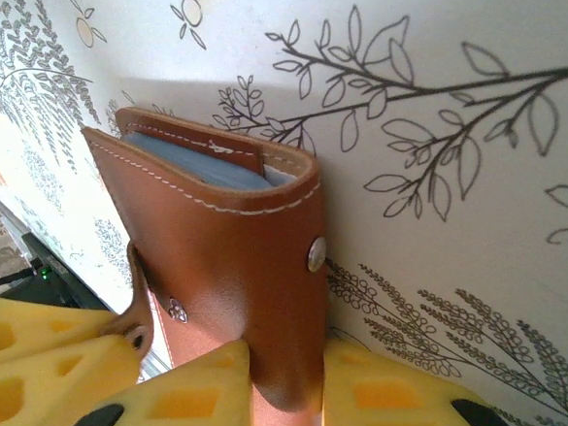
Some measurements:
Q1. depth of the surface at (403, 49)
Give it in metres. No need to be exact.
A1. Approx. 0.05 metres.

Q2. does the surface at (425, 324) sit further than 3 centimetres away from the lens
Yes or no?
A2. Yes.

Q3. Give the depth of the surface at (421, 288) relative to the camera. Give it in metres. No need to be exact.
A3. Approx. 0.07 metres.

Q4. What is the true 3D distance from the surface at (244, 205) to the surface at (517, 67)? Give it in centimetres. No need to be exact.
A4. Approx. 4 centimetres.

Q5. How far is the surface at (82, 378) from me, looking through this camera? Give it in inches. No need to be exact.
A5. Approx. 3 inches.

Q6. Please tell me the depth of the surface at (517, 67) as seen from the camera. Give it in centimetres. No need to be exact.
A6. Approx. 4 centimetres.

